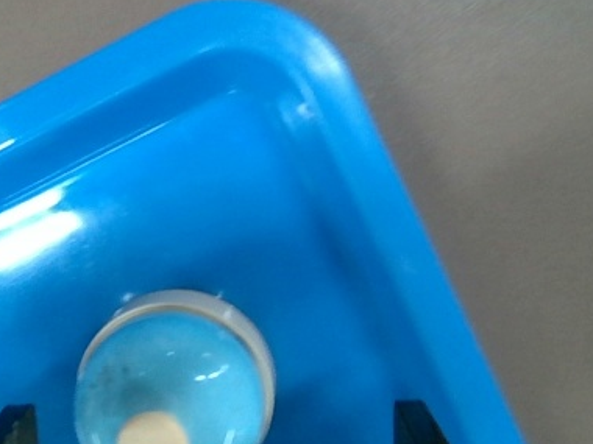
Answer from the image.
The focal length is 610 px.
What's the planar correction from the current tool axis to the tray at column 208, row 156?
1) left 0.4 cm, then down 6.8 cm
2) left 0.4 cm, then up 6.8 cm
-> 2
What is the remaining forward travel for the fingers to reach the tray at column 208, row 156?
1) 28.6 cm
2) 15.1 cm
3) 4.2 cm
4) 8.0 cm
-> 3
